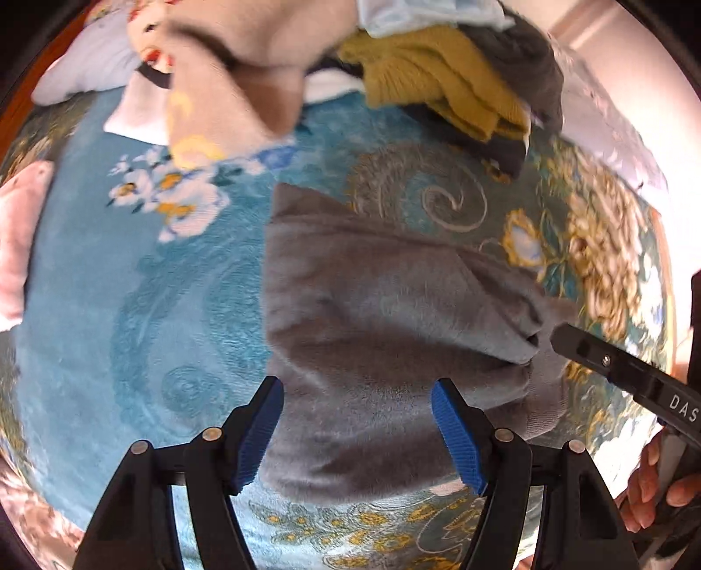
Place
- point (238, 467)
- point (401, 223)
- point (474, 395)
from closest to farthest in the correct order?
point (238, 467), point (474, 395), point (401, 223)

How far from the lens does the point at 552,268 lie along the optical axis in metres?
0.25

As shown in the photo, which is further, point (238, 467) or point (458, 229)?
point (458, 229)

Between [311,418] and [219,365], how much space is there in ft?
0.28

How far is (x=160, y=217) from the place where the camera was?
7.52 inches

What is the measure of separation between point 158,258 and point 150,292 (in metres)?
0.03

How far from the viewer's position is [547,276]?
0.808 feet

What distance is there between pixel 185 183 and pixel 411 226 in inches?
8.32

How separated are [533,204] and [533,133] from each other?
164 mm

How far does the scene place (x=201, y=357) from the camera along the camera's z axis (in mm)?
181

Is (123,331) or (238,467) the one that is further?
(123,331)

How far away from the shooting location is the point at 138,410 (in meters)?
0.17

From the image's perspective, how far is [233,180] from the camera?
0.660 ft

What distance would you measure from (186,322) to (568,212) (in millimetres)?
470

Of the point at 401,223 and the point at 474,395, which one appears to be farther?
the point at 401,223

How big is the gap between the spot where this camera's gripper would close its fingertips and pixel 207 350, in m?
0.12

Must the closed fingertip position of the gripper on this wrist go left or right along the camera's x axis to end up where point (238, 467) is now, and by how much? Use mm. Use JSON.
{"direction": "left", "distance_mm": 32}

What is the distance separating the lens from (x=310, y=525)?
16.9 centimetres

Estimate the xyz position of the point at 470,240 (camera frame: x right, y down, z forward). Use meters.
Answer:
(0.110, -0.057, 0.232)

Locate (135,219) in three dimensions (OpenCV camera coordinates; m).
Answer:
(-0.209, -0.078, 0.187)

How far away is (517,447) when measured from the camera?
6.2 cm

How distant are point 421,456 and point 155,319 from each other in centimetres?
23.1

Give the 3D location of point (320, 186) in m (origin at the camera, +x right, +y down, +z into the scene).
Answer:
(-0.027, -0.095, 0.207)

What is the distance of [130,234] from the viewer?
0.18m

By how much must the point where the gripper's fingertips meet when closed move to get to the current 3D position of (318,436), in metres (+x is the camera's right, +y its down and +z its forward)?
(-0.022, 0.051, 0.024)

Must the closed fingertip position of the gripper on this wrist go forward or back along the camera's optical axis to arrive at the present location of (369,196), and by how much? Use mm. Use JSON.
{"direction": "forward", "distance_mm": 84}

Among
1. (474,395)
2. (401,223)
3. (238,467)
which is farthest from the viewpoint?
(401,223)
